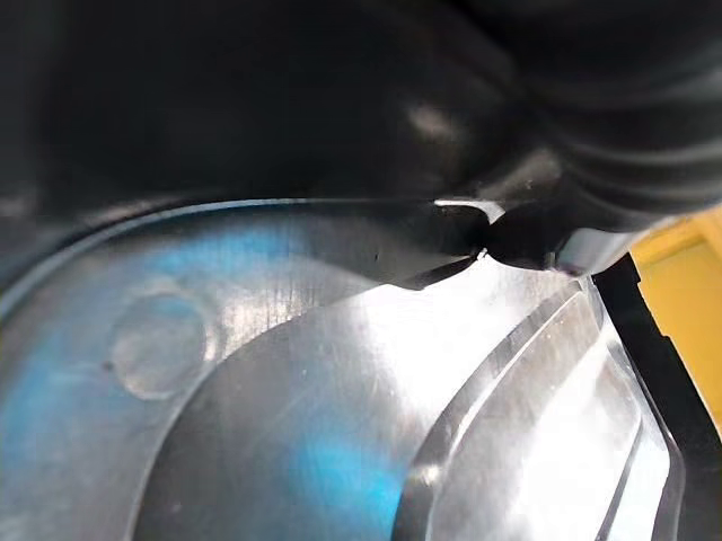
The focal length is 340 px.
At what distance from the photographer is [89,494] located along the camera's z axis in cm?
6.2

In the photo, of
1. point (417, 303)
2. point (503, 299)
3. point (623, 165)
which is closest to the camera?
point (623, 165)

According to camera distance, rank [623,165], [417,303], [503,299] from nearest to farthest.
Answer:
[623,165] < [417,303] < [503,299]

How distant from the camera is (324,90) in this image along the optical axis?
67 millimetres

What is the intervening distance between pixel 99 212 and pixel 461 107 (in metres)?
0.08

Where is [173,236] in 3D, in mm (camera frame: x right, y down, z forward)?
(-44, -10, 76)

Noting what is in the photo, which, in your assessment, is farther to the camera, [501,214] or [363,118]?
[501,214]

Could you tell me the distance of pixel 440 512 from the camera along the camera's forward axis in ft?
0.32

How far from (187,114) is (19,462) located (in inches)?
2.69

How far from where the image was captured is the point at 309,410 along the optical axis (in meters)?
0.09

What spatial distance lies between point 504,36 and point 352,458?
9.5 centimetres

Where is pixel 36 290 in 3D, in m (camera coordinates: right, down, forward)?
(-0.063, 0.001, 0.065)

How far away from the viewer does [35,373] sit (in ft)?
0.21

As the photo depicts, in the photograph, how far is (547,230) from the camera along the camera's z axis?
88mm

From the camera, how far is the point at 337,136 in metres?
0.07

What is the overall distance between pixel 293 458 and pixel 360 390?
0.074ft

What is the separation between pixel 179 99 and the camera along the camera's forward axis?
0.06 metres

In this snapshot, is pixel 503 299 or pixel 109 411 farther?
pixel 503 299

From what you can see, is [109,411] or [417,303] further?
[417,303]

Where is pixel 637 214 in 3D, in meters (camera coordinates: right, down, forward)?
(0.051, -0.013, 0.066)

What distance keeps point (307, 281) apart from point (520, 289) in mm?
85

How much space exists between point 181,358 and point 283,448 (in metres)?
0.03

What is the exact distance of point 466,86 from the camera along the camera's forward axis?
6.7 centimetres
